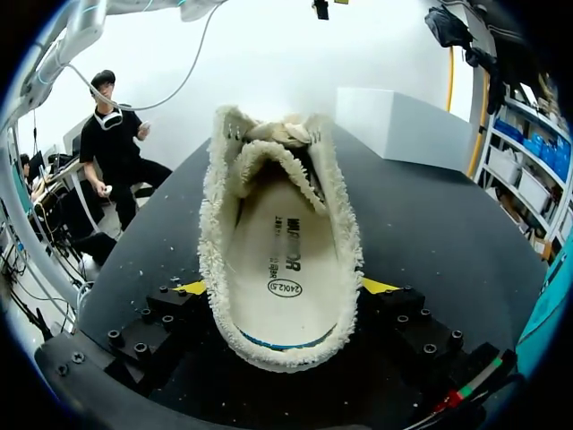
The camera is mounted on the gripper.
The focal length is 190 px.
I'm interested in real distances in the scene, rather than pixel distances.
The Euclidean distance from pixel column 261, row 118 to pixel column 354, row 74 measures 0.84 m.
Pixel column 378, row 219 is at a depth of 0.18 m.
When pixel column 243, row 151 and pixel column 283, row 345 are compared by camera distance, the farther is pixel column 243, row 151.
